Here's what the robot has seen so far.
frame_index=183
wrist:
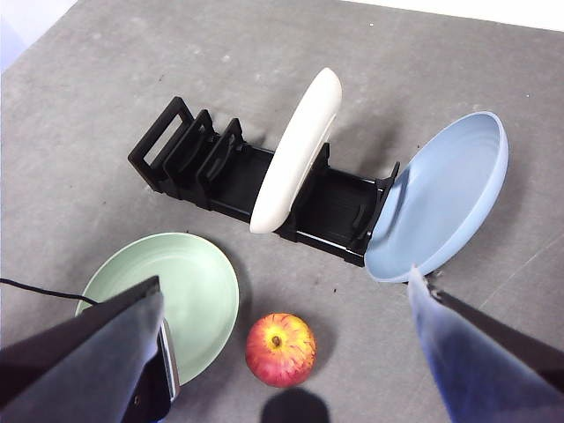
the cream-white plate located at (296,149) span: 18 centimeters
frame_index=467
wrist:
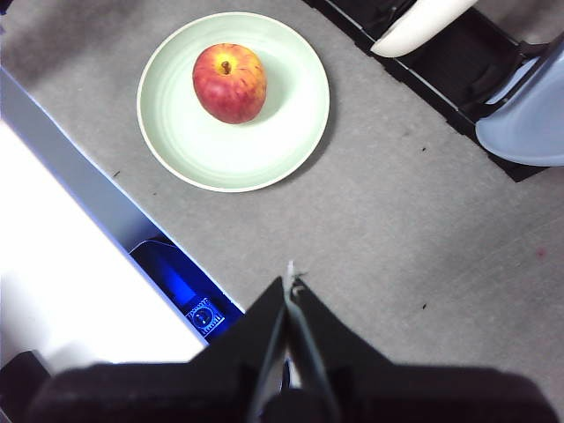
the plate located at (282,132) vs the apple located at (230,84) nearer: the apple
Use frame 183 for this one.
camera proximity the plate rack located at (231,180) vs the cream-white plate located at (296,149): the cream-white plate
